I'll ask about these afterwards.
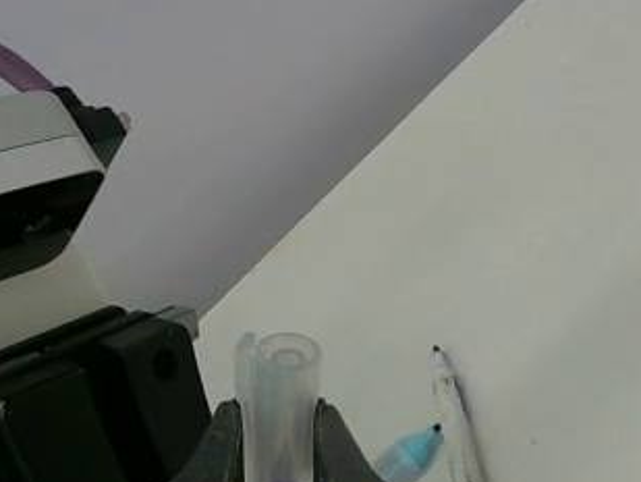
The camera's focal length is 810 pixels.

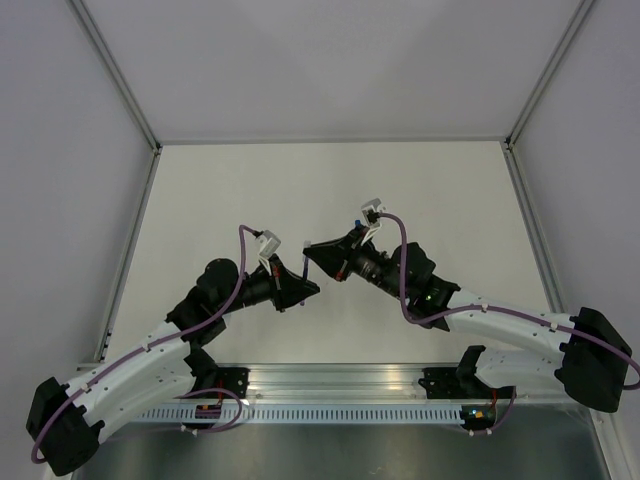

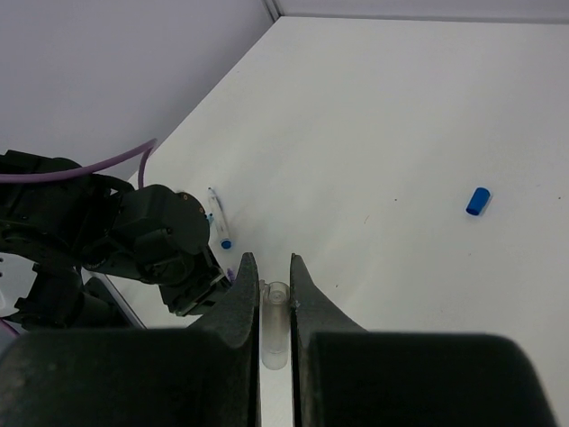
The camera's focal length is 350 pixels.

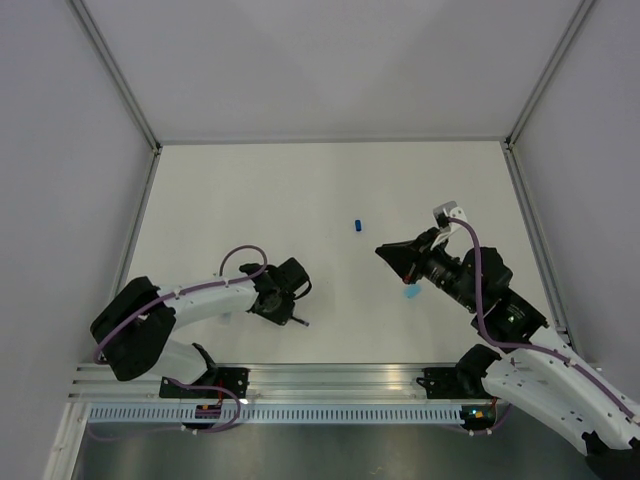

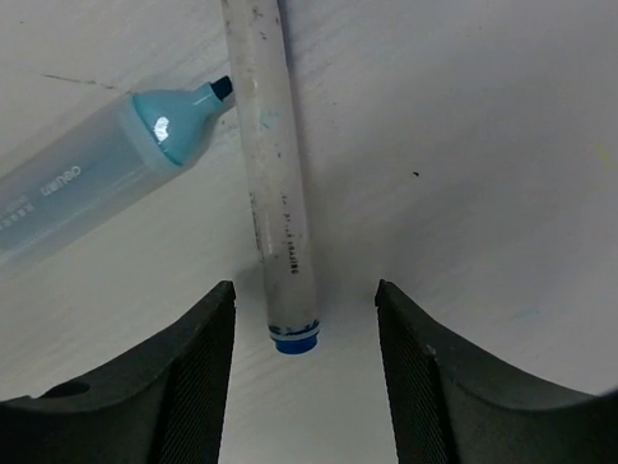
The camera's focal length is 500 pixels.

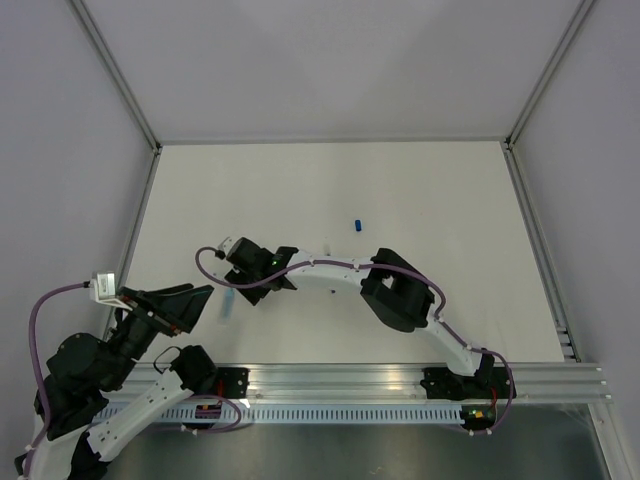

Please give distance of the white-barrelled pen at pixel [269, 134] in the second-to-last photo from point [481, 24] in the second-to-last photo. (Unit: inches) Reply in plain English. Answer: Close to 2.5 inches.
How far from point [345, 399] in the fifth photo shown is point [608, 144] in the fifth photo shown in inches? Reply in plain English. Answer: They're about 4.3 inches apart.
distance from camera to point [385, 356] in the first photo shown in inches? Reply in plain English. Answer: 21.6 inches or so.
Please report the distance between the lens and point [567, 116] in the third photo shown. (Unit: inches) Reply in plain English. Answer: Its depth is about 16.8 inches.
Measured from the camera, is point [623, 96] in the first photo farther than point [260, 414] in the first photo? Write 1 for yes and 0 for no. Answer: 1
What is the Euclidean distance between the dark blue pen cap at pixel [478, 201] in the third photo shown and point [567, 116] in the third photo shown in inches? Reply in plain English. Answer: Looks like 6.4 inches.
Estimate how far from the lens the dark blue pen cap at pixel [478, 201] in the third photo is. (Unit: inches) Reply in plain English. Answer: That's 15.8 inches.
